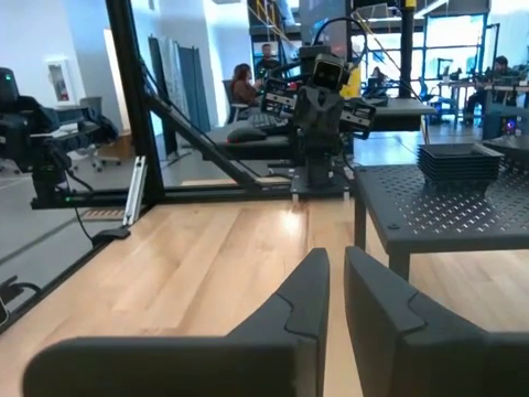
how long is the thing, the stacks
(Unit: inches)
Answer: The object referred to as the stacks is roughly 2.9 inches long.
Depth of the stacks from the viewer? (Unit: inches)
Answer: The photo places the stacks at a depth of 12.9 inches.
